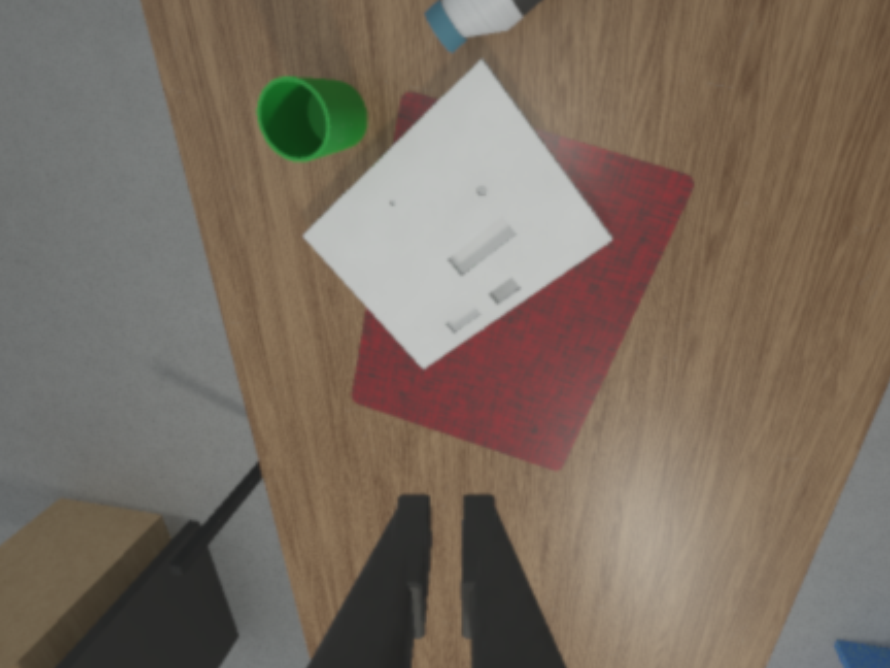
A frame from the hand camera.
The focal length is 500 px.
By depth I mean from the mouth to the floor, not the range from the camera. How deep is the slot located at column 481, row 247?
About 0.8 centimeters
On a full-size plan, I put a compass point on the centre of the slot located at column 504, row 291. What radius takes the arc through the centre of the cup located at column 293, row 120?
About 19.8 centimeters
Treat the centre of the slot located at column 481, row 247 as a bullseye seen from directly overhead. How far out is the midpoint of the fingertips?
About 6.6 centimeters
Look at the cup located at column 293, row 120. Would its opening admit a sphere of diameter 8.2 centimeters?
No
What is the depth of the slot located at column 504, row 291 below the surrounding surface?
About 1.0 centimeters
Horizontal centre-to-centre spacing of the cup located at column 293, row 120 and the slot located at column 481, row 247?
About 15.7 centimeters
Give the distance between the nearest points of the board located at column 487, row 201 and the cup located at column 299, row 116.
About 2.2 centimeters
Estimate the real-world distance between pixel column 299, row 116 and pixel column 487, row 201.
About 16.2 centimeters
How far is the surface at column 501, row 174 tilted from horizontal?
About 0 deg
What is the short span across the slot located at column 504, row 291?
About 1.3 centimeters
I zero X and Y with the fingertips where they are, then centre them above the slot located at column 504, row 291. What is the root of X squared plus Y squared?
About 8.5 centimeters
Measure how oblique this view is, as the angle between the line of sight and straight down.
About 30 deg
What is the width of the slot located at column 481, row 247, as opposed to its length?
About 1.9 centimeters
